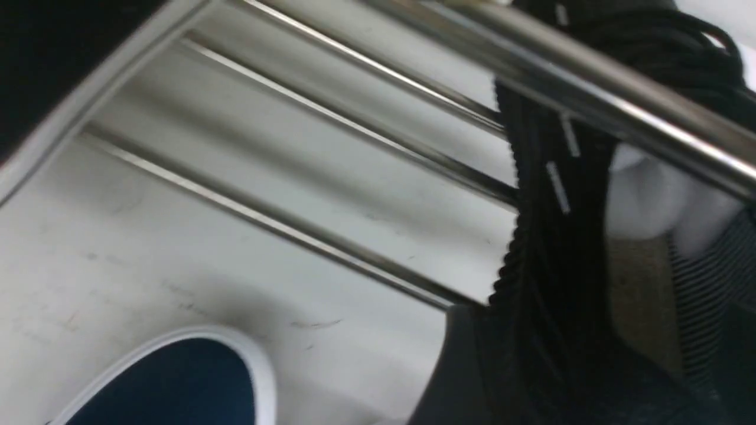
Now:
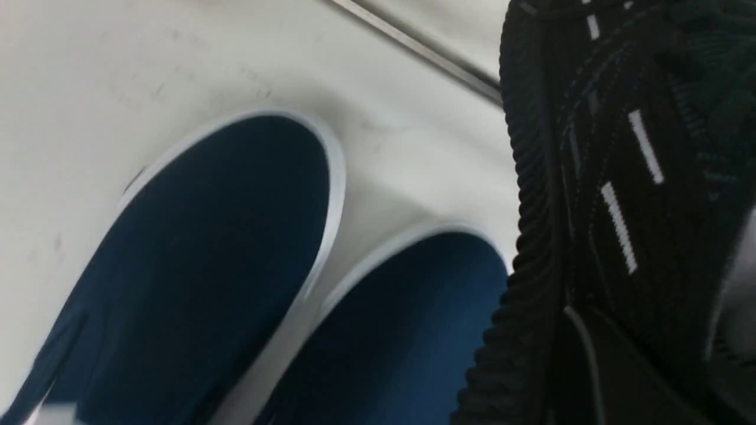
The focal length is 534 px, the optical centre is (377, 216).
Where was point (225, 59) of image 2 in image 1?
[143, 276]
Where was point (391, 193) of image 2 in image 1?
[330, 394]
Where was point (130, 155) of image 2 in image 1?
[37, 395]
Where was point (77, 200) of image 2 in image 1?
out of view
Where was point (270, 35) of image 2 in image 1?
[190, 246]
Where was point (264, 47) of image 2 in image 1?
[185, 258]
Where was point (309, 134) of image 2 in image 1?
[231, 353]
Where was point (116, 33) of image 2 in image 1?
[24, 264]
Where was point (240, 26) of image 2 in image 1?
[158, 241]
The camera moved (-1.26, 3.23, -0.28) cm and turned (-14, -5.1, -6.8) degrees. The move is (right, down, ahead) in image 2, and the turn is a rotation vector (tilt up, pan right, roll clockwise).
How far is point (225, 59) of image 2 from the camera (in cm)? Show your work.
Match in image 1: (143, 276)
Lens distortion: small
Without the rotation = (143, 276) rotated by (14, 5.1, 6.8) degrees = (198, 120)
Disparity in y = 120 - 59 = 61 px
Pixels from centre = 120 - 216 = -96 px
Depth = (focal length × move down - pixels from centre × move ahead) / disparity = (534 × 3.23 - (-96) × (-0.28)) / 61 = (1724.82 - 26.88) / 61 = 1697.94 / 61 = 27.8 cm
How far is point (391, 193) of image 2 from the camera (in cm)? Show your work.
Match in image 1: (330, 394)
Lens distortion: small
Without the rotation = (330, 394) rotated by (14, 5.1, 6.8) degrees = (367, 253)
Disparity in y = 253 - 193 = 60 px
Pixels from centre = 253 - 216 = 37 px
Depth = (focal length × move down - pixels from centre × move ahead) / disparity = (534 × 3.23 - 37 × (-0.28)) / 60 = (1724.82 - (-10.36)) / 60 = 1735.18 / 60 = 28.9 cm
